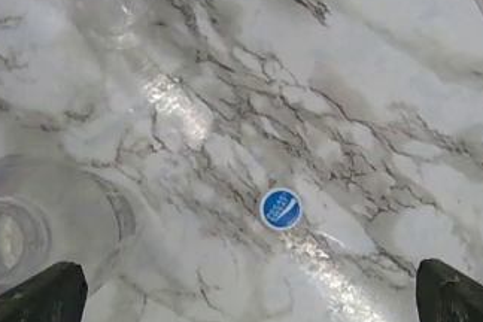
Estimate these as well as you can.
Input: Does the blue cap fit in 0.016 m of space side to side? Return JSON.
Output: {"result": false}
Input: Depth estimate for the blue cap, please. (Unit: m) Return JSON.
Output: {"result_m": 0.402}
